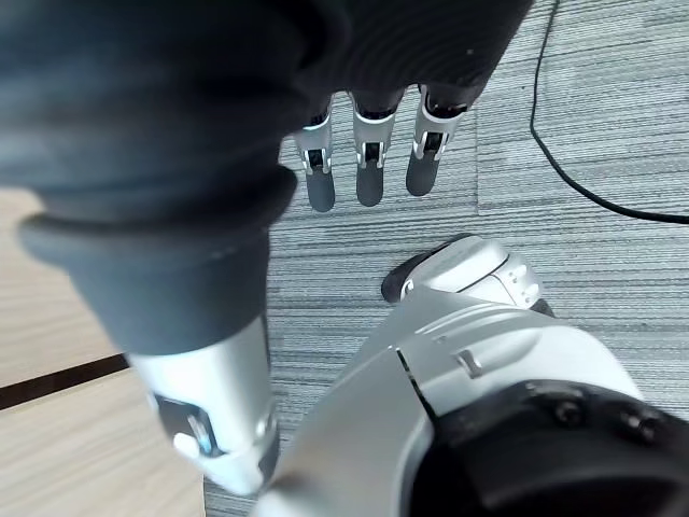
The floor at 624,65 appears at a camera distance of 48.4 centimeters.
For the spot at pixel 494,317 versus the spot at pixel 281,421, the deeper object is the spot at pixel 281,421.
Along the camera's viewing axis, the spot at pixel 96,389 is 50.2 centimeters out.
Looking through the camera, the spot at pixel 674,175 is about 47.3 centimeters away.
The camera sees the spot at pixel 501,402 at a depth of 9.5 centimeters.
